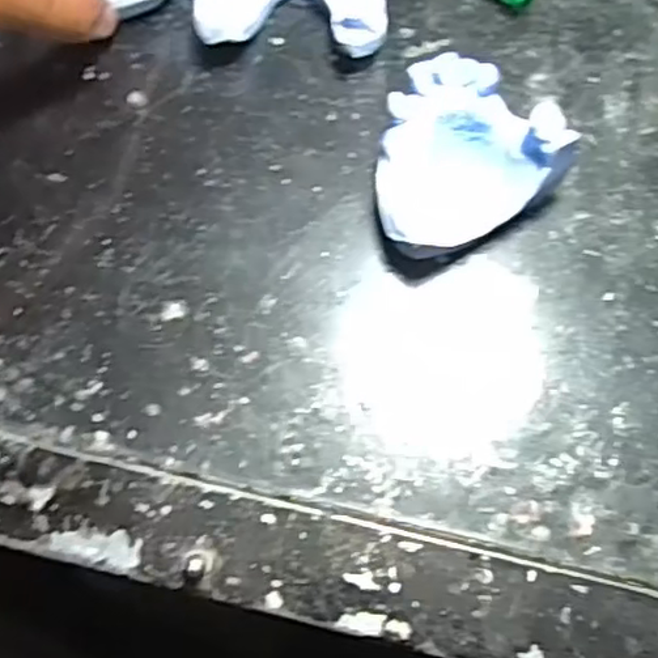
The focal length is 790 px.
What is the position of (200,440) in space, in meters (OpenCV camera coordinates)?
(-0.040, 0.035, 0.249)

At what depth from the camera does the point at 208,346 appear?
0.859 feet

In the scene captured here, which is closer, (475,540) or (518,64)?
(475,540)

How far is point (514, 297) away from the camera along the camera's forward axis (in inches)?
10.36

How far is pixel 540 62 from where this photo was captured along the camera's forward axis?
0.296 m

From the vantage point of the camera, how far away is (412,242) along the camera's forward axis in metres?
0.254

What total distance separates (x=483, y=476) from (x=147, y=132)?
16.9 cm

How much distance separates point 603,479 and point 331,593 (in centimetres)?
9.0

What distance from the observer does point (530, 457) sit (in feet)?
0.799

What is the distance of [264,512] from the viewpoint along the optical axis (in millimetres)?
242

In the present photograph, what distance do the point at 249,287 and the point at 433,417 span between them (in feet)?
0.248

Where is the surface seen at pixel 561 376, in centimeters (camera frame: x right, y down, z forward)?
(7.5, 1.5, 25.2)

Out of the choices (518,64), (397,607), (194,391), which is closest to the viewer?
(397,607)

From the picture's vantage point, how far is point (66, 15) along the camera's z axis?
26.3cm

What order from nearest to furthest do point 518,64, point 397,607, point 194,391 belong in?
1. point 397,607
2. point 194,391
3. point 518,64

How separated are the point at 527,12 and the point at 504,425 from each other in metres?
0.163

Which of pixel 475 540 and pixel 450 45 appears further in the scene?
pixel 450 45

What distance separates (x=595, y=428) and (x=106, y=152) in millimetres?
193

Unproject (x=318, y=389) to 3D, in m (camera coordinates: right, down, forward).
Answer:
(-0.003, 0.020, 0.253)

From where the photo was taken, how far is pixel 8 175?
286mm

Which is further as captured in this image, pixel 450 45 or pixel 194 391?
pixel 450 45

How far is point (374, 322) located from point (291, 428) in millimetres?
45

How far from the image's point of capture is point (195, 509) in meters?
0.242
